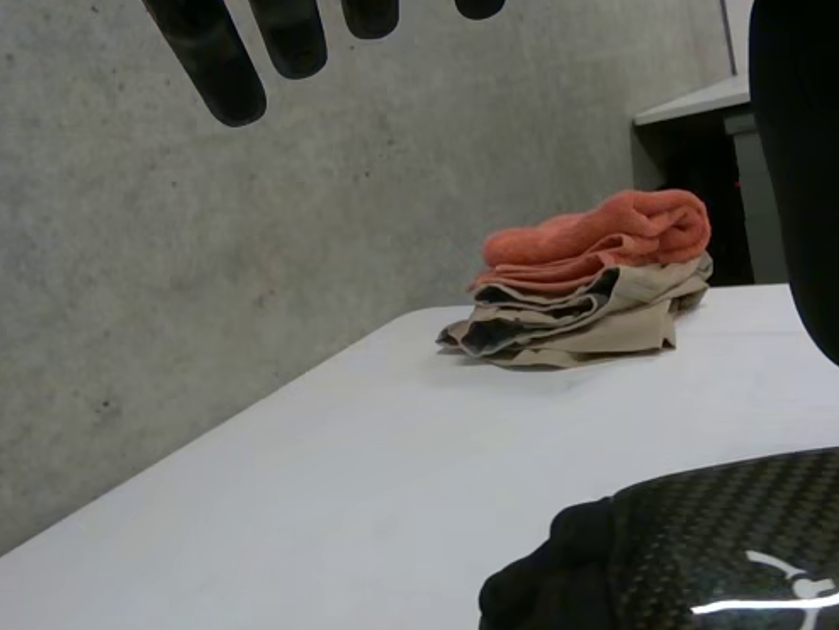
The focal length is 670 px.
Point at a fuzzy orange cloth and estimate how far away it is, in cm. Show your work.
Position in the image: (554, 255)
Endpoints: (492, 266), (705, 214)
Size in the image = √((705 − 492)² + (266 − 214)²) = 219 px
Physical size ≈ 22.9 cm
Depth = focal length × physical size / size in the image = 670 × 22.9 / 219 = 70.1 cm
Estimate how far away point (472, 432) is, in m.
0.545
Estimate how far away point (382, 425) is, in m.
0.608
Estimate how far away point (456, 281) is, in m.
1.094
